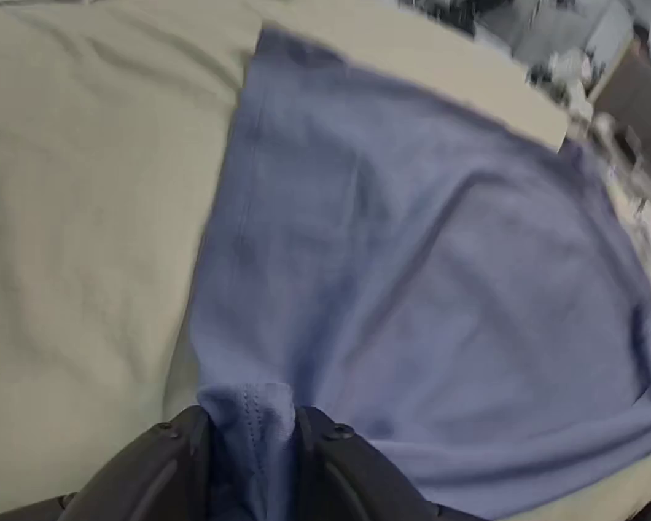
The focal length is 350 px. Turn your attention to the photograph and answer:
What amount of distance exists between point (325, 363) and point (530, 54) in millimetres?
3883

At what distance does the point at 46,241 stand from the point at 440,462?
236mm

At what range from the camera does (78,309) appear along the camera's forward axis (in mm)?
136

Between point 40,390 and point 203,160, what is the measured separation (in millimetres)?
169

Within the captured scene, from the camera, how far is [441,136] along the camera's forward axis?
33.6 cm

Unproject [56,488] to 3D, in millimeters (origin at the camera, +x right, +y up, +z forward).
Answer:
(-104, -95, 91)

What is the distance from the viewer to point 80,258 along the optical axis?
0.487 ft

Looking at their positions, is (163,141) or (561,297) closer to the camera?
(163,141)

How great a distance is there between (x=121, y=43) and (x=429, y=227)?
349mm

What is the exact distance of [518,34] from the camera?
2849mm

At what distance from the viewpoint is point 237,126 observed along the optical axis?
0.786ft

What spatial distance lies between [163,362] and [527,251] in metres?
0.30

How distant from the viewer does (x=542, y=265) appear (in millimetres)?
282

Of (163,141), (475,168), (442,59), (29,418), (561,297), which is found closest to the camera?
(29,418)

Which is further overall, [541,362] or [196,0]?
[196,0]

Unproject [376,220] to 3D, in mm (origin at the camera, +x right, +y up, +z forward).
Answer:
(34, 26, 230)

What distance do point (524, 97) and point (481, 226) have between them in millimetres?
655

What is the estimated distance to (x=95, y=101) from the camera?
21.4 centimetres

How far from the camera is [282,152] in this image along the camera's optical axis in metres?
0.24

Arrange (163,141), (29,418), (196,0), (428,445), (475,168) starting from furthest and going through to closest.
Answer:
(196,0)
(475,168)
(163,141)
(428,445)
(29,418)

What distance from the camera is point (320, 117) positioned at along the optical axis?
28.3 cm

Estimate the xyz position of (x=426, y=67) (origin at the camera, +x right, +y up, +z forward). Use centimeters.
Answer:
(17.3, 30.4, 49.6)

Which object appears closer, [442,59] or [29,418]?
[29,418]
